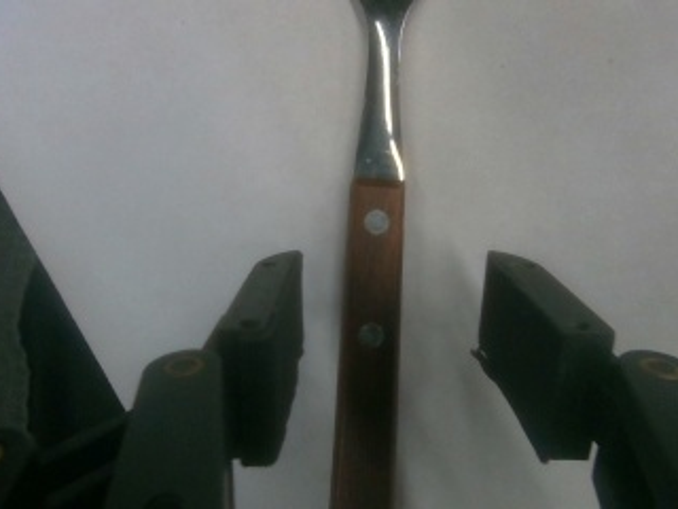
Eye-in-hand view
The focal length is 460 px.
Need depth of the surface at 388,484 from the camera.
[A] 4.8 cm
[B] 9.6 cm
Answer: B
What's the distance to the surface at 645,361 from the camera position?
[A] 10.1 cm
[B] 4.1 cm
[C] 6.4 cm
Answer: C
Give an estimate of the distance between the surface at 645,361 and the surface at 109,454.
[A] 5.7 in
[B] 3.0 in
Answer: B
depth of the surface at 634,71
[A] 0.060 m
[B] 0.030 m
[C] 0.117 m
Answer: C
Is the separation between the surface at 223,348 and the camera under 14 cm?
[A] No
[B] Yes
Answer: B
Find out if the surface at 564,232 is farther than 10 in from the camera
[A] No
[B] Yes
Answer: A
